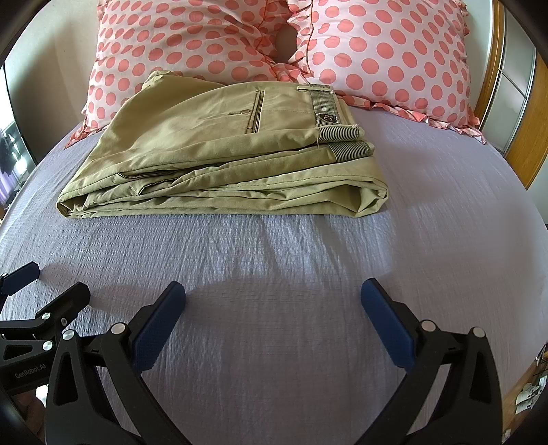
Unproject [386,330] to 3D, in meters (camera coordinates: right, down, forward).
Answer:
(0.051, 0.049, 0.077)

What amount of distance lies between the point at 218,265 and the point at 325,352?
0.267 feet

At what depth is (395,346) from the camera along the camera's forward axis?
0.215 feet

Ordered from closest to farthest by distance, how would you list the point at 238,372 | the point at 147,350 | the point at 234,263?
1. the point at 147,350
2. the point at 238,372
3. the point at 234,263

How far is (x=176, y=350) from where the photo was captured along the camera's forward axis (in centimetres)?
9.2

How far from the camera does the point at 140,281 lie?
0.116 metres

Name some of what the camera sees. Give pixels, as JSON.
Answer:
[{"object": "wooden headboard", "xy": [523, 136]}]

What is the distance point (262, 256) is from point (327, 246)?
4.3 cm

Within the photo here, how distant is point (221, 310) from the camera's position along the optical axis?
108 mm

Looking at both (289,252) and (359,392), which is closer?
(359,392)

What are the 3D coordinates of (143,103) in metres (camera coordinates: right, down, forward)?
(-0.180, -0.167, 0.215)

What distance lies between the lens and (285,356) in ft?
0.305

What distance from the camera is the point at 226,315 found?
0.351 ft

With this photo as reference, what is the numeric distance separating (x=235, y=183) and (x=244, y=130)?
70 mm

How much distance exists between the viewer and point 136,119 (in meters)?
0.214

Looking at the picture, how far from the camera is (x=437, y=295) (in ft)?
0.349

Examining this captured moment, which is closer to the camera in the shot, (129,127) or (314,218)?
(314,218)

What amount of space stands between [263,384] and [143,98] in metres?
0.337
